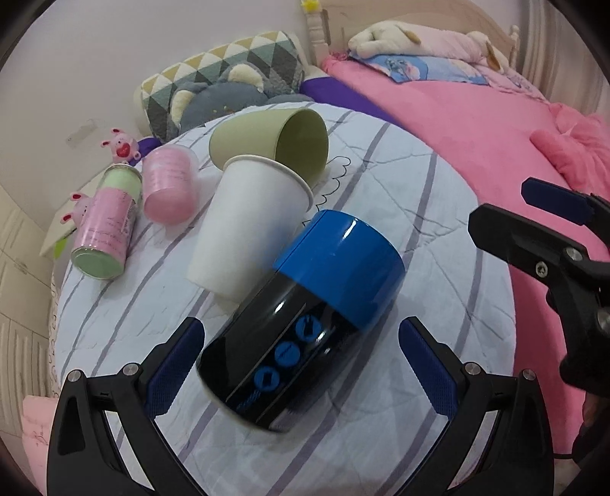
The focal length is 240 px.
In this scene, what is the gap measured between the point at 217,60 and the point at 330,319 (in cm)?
100.9

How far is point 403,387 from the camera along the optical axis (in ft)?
0.375

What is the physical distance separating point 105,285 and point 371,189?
0.973 feet

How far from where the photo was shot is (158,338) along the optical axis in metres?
0.157

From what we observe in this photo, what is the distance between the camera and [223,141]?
7.50 inches

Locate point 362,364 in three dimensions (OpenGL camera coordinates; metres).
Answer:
(0.038, -0.068, -0.128)

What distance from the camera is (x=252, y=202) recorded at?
0.440 ft

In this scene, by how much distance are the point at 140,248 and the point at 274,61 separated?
2.858ft

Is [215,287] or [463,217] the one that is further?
[463,217]

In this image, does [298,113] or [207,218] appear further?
[298,113]

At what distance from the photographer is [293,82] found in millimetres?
743

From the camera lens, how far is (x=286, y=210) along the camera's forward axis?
143 mm

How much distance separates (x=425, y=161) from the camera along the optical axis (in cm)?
20.8

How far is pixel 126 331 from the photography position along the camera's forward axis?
16.3cm

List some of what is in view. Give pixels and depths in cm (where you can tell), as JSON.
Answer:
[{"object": "green cup", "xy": [275, 141], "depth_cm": 15.1}, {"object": "pink cup", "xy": [168, 183], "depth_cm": 18.5}, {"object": "pink-green can", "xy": [107, 225], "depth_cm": 17.7}, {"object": "striped quilt", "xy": [400, 183], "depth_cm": 19.6}, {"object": "white paper cup", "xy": [248, 225], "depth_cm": 13.3}, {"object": "blue rim band", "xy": [346, 264]}]

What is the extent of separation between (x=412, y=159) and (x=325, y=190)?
0.104 meters

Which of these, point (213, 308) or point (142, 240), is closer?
point (213, 308)

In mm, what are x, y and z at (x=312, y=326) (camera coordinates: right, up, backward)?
(5, -31, -92)
